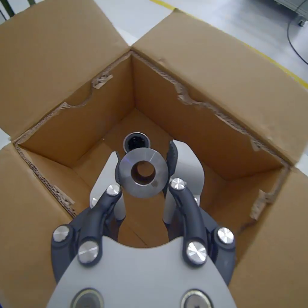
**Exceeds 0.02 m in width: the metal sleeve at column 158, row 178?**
yes

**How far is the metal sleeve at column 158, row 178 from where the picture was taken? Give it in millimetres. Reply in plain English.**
Seen from the camera, the metal sleeve at column 158, row 178 lies at a depth of 99 mm.

